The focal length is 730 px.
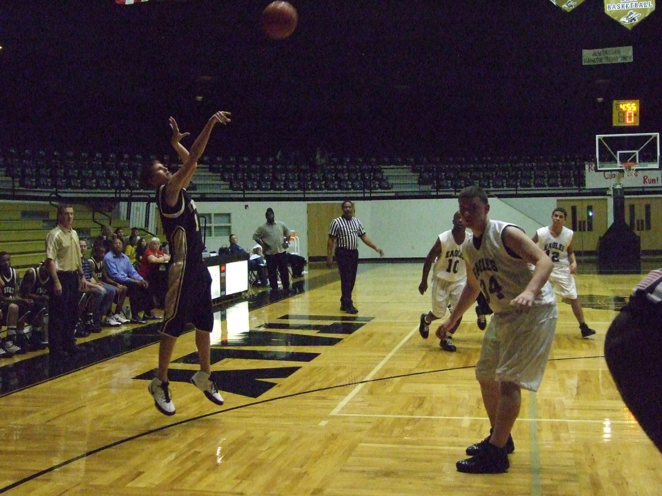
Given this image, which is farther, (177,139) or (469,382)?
(469,382)

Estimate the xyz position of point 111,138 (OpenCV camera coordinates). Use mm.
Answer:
(-7157, -3592, 23781)

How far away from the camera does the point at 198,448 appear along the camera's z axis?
178 inches

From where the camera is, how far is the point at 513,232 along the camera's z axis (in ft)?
13.0

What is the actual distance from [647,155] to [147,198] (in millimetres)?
16070

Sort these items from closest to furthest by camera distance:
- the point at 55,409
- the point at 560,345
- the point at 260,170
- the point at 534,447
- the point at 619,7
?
the point at 534,447 → the point at 55,409 → the point at 560,345 → the point at 619,7 → the point at 260,170

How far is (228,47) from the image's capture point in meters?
21.1

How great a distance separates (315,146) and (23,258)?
586 inches

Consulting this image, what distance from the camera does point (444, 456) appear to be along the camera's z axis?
4.30 m

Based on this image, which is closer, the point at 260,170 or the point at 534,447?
the point at 534,447

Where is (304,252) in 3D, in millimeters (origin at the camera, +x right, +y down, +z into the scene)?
(-925, 166, 25719)

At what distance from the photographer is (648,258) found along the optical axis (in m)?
24.7

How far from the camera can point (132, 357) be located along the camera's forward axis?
7.85 meters

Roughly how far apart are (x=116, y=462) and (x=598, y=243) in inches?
867

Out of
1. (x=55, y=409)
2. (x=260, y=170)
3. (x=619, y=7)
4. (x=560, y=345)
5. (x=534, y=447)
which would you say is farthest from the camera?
(x=260, y=170)

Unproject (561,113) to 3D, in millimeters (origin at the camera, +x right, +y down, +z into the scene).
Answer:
(8891, -5207, 28125)

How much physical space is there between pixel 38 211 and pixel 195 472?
15.6 meters

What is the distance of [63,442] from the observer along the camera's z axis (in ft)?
15.5

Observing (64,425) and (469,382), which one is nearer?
(64,425)

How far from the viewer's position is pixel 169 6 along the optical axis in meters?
17.4

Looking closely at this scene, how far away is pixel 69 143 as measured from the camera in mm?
22719

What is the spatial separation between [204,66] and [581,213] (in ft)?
46.4

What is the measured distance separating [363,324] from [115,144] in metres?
16.2
